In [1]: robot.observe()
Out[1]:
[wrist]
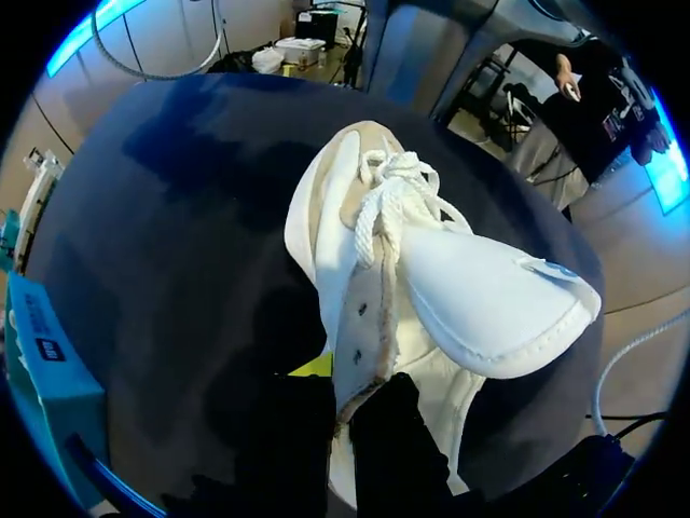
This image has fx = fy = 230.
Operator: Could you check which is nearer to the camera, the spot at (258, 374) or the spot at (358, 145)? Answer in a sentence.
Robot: Between the spot at (358, 145) and the spot at (258, 374), the nearer to the camera turns out to be the spot at (358, 145).
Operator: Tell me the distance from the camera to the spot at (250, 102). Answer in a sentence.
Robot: The camera is separated from the spot at (250, 102) by 30.7 cm.
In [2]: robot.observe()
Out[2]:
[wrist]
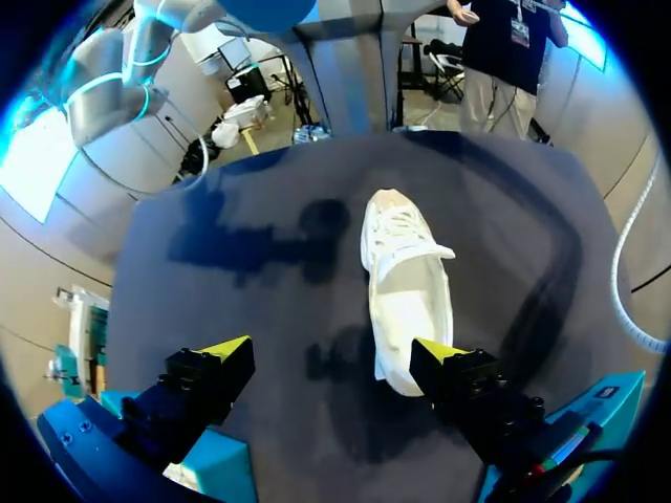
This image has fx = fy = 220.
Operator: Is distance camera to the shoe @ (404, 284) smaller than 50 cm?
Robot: Yes.
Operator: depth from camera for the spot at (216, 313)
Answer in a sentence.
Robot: The range from the camera to the spot at (216, 313) is 36.3 cm.
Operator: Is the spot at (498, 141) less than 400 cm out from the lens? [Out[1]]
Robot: Yes.
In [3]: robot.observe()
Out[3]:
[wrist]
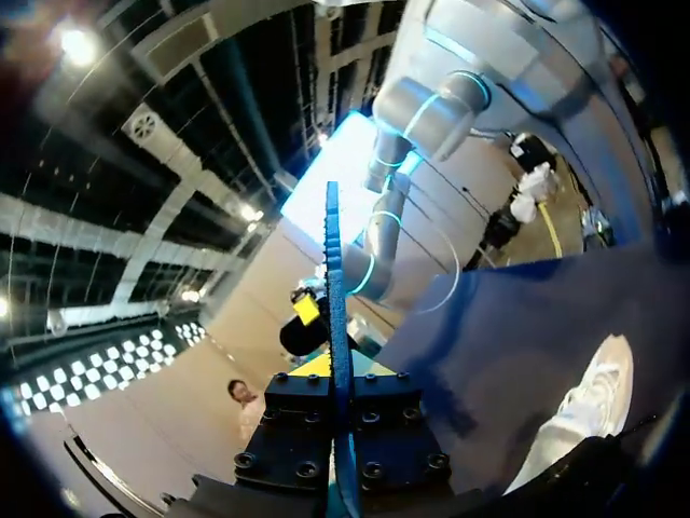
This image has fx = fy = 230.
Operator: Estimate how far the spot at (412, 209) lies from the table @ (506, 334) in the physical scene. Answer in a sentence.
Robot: As the crow flies, the table @ (506, 334) to the spot at (412, 209) is 193.5 cm.
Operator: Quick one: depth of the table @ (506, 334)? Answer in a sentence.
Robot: Seen from the camera, the table @ (506, 334) lies at a depth of 41.2 cm.
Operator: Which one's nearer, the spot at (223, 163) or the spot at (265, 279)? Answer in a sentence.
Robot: From the camera's viewpoint, the closer of the spot at (223, 163) and the spot at (265, 279) is the spot at (265, 279).
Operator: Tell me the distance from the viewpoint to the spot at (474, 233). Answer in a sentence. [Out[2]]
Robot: The camera sees the spot at (474, 233) at a depth of 32.2 cm.
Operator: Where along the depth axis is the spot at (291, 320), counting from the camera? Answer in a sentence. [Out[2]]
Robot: From the look of it, the spot at (291, 320) is 33.3 cm from the camera.
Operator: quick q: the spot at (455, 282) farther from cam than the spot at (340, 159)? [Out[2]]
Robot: No.
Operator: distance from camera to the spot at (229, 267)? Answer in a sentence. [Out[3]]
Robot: The spot at (229, 267) has a depth from the camera of 617.3 cm.
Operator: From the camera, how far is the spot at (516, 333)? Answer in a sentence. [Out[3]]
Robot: The estimated depth of the spot at (516, 333) from the camera is 38.8 cm.
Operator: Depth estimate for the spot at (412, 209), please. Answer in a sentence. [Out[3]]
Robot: The camera is separated from the spot at (412, 209) by 218.2 cm.
